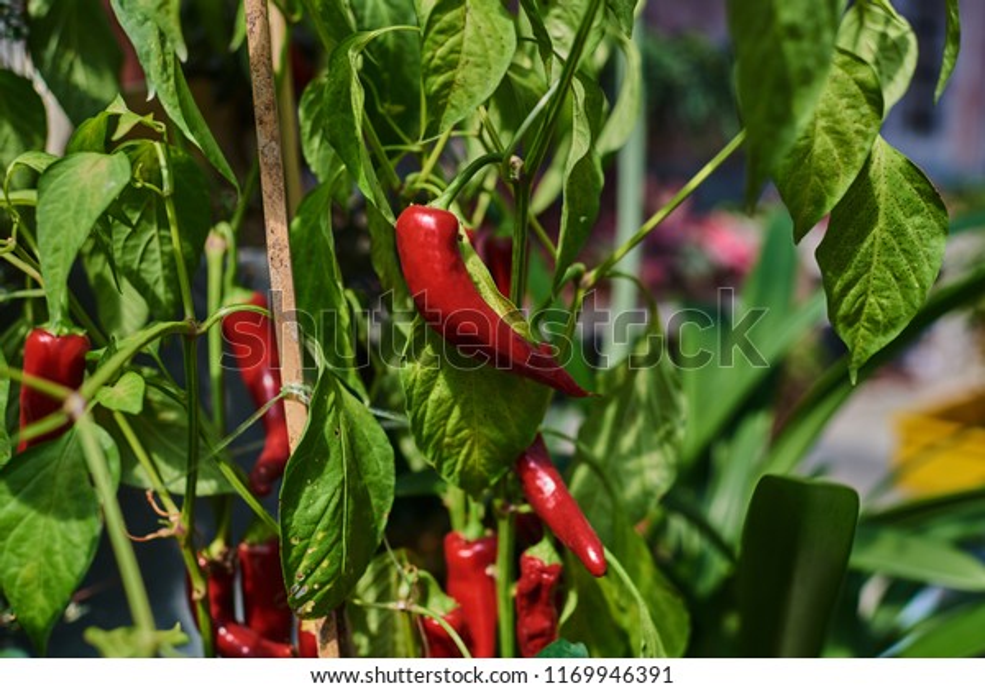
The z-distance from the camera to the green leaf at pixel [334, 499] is 64.2 centimetres.
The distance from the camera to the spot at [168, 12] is 60.4 centimetres.
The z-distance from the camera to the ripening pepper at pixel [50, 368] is 64.5 centimetres.
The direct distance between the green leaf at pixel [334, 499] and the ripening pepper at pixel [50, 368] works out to 12.8 centimetres.
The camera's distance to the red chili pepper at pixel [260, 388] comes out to 77.9 centimetres.
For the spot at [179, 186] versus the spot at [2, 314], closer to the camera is the spot at [179, 186].
